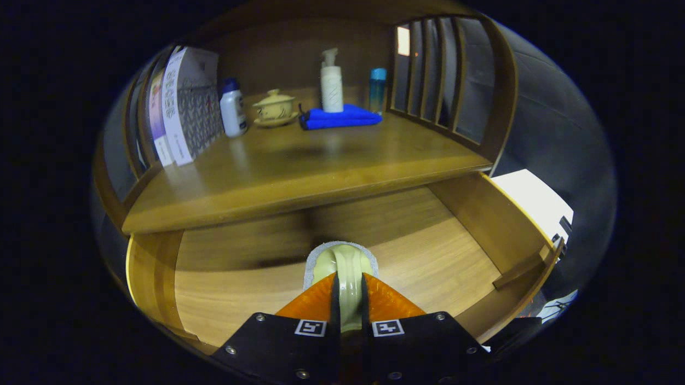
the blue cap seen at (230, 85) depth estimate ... 204 millimetres
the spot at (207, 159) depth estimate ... 202 millimetres
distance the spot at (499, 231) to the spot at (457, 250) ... 73 millimetres
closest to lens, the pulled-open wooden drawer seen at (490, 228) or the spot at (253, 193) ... the spot at (253, 193)
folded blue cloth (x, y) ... (339, 117)
